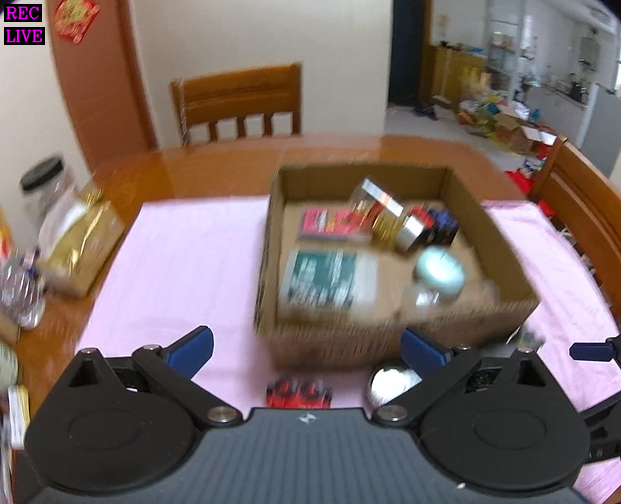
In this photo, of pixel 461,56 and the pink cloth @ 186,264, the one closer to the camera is the pink cloth @ 186,264.
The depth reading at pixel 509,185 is 18.7 inches.
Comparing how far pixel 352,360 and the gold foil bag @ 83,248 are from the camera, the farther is the gold foil bag @ 83,248.
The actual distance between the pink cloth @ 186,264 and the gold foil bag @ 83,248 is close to 6.1 inches.
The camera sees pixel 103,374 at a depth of 2.6 inches.
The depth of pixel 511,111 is 92.6 inches.
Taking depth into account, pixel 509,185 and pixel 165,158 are 29.2 inches apart.
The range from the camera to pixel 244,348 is 10.5 inches.
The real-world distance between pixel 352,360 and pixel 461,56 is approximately 154.9 inches.
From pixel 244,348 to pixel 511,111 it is 143.1 inches.
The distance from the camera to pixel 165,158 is 22.2 inches.
